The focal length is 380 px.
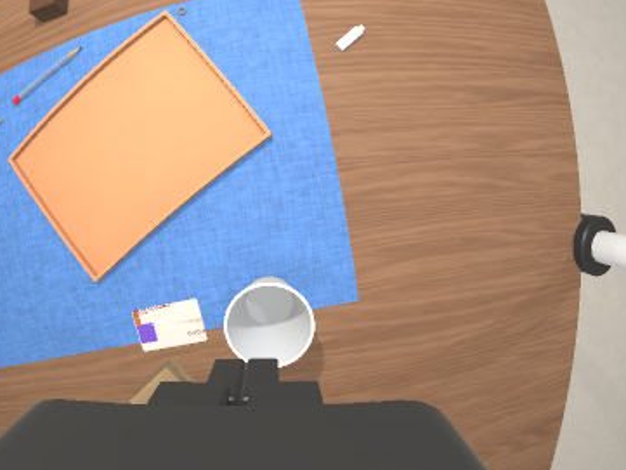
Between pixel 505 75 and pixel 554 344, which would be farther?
pixel 554 344

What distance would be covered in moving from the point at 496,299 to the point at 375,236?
0.636 feet

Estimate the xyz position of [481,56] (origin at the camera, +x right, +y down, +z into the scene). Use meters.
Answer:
(0.221, -0.242, 0.442)

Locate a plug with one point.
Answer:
(349, 37)

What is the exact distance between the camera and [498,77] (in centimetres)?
44.7

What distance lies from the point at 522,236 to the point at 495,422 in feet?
0.93

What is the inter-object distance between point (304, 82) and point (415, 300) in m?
0.29

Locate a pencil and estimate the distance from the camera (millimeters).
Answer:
[44,75], 375 millimeters

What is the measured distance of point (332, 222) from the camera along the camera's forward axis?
1.442 feet

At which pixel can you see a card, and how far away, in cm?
[170, 325], 42.9 cm

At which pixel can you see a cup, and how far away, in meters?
(269, 321), 0.438 meters

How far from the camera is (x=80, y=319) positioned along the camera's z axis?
416 mm

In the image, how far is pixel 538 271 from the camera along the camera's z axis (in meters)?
0.48

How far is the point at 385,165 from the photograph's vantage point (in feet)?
1.45

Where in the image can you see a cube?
[49, 0]

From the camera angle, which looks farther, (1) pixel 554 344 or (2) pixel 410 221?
(1) pixel 554 344

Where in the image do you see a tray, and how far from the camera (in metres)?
[134,143], 0.404 metres

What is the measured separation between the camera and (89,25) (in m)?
0.39

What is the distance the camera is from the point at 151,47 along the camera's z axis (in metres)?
0.40

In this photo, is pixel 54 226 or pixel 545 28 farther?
pixel 545 28

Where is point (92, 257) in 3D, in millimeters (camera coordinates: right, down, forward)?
(-263, 19, 409)

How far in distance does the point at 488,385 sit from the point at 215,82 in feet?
1.76

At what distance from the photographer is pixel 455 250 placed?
46.1 centimetres
